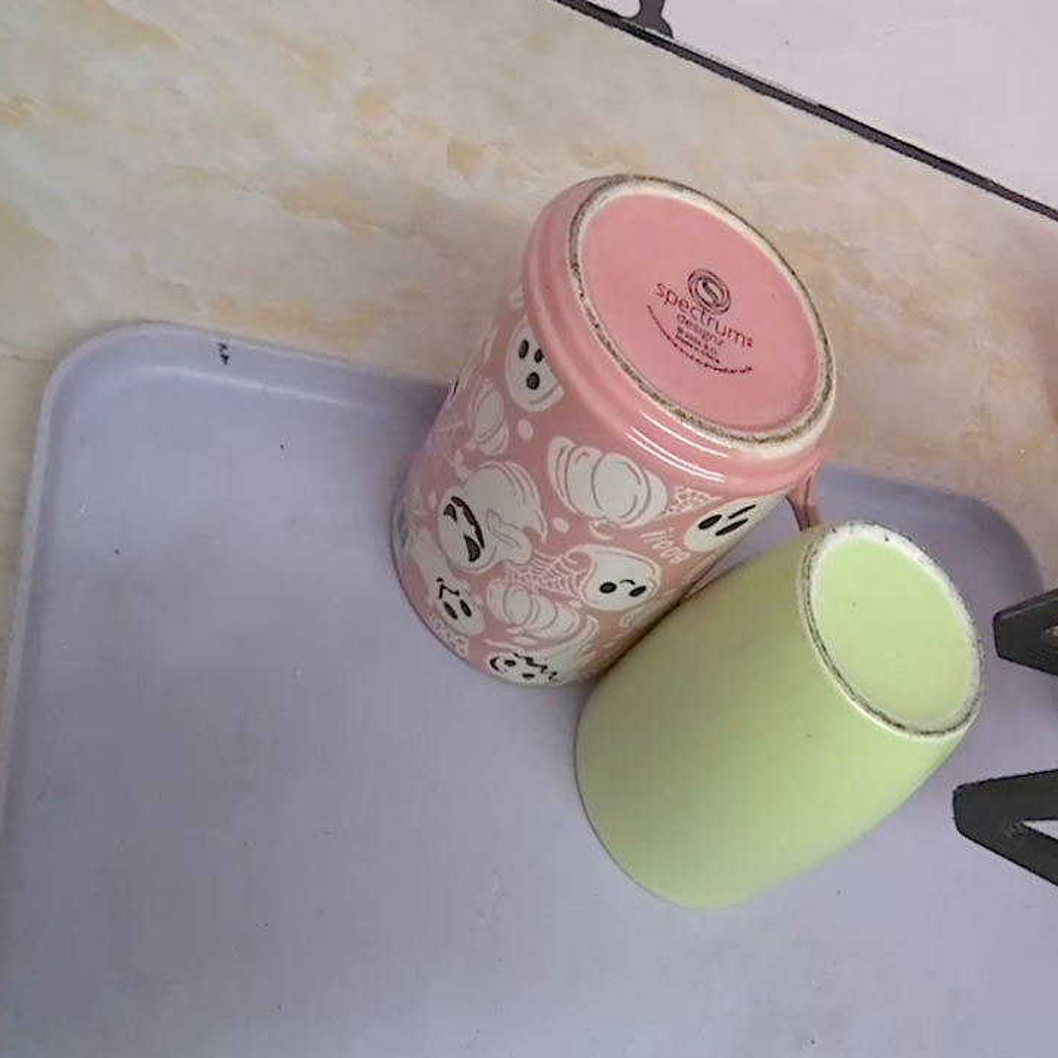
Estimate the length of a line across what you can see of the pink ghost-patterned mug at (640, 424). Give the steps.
Actual size: about 13.4 cm
Edges: (506, 680), (746, 222)
Apparent size = sqrt((746 - 506)^2 + (680 - 222)^2) = 517 px
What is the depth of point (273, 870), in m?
0.245
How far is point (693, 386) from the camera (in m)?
0.222
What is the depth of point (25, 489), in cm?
25.6
